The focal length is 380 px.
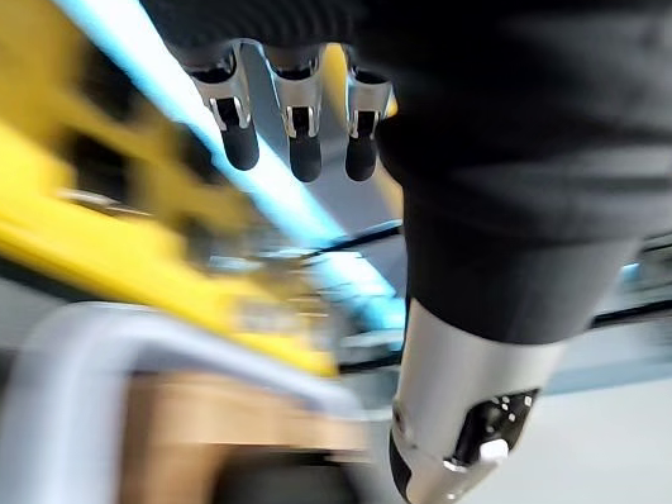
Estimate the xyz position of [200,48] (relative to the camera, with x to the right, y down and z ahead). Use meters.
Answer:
(-0.031, -0.046, 0.091)

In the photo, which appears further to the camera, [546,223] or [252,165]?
[252,165]

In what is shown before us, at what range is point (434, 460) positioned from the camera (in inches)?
4.16

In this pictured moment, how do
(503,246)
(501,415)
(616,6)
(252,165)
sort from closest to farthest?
(616,6)
(503,246)
(501,415)
(252,165)

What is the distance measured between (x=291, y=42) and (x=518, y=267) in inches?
2.28

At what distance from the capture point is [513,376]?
0.08m

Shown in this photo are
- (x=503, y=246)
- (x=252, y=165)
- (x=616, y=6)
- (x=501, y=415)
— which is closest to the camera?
(x=616, y=6)

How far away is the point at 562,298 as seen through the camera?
6.6 centimetres

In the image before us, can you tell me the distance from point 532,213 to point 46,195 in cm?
57.8

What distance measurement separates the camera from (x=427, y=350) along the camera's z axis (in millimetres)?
86

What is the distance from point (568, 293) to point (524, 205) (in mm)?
21

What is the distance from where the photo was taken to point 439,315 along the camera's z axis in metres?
0.08

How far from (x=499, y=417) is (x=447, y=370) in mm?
20

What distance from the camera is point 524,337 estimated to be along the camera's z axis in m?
0.07

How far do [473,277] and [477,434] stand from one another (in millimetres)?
49

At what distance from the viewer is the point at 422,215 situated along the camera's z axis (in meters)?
0.07

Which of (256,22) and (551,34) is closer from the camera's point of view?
(551,34)

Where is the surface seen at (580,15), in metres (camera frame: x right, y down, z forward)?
(0.028, -0.027, 0.043)

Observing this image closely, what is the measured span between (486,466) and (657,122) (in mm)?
94

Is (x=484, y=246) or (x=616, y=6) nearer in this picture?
(x=616, y=6)

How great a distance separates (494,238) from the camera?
0.06 metres

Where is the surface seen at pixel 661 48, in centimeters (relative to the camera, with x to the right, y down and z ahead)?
(3.8, -2.4, 4.4)

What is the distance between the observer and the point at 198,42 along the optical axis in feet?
0.28
